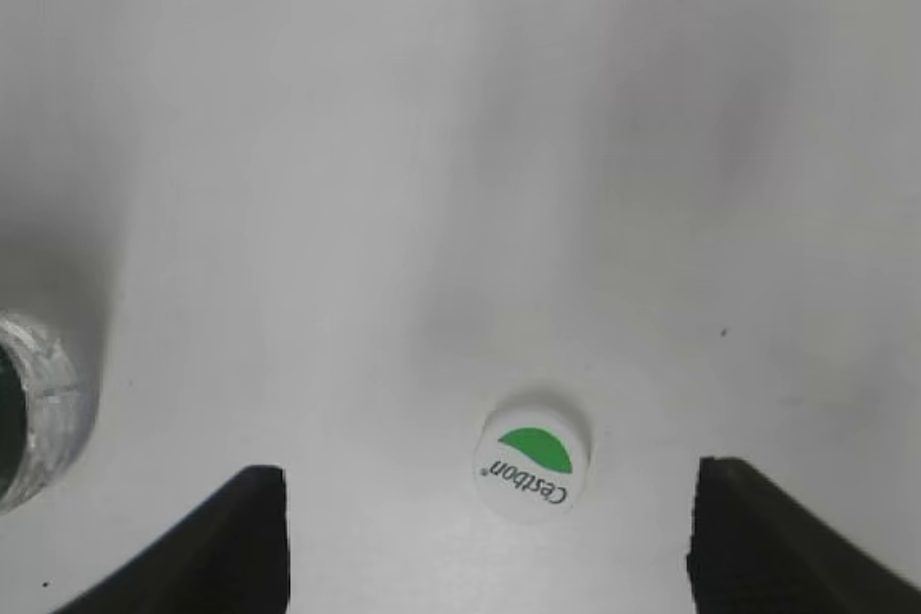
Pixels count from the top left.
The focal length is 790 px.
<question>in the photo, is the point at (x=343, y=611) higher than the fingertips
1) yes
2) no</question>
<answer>2)</answer>
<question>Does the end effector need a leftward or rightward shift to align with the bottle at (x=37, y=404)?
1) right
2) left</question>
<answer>2)</answer>
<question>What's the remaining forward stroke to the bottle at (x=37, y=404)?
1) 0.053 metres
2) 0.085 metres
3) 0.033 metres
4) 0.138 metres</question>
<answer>2)</answer>
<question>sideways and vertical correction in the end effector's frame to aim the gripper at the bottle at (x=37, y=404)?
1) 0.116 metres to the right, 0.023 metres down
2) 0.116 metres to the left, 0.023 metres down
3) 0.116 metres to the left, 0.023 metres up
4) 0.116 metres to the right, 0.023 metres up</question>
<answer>2)</answer>
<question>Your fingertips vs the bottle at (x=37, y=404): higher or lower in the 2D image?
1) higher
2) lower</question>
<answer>2)</answer>
